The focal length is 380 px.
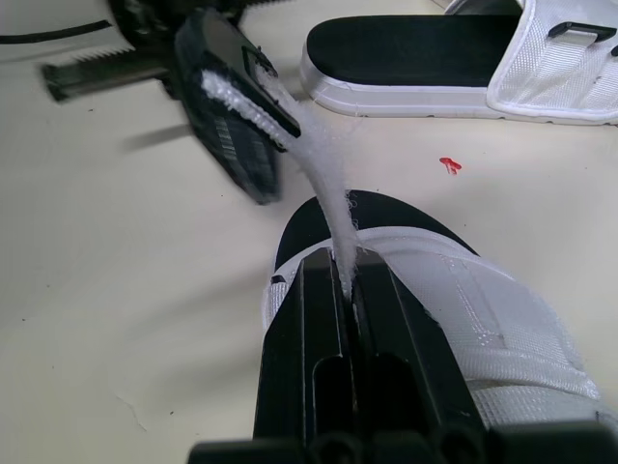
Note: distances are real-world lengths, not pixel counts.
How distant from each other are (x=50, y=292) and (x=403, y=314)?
0.147 m

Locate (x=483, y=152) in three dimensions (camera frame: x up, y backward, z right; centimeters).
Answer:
(4.9, -22.1, 10.1)

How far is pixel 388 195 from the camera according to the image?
19.4 cm

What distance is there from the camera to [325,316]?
0.230ft

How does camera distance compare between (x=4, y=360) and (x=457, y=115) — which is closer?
(x=4, y=360)

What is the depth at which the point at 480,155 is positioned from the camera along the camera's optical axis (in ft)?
0.717

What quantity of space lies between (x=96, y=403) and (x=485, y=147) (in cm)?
22.9

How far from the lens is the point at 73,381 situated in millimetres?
133

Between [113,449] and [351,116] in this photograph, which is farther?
[351,116]

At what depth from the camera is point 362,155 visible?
208 mm

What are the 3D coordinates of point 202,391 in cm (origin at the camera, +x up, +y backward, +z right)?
(-5.6, -13.5, -3.9)

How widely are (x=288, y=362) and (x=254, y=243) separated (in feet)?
0.363

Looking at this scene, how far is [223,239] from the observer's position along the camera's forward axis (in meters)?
0.170

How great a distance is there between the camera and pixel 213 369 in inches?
5.49

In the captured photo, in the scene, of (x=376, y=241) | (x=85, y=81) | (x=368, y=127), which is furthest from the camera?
(x=368, y=127)

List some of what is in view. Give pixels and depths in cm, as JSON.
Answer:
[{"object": "sandal", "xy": [463, 320], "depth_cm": 9.5}]

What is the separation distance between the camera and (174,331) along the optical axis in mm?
146

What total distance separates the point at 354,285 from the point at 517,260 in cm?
13.0
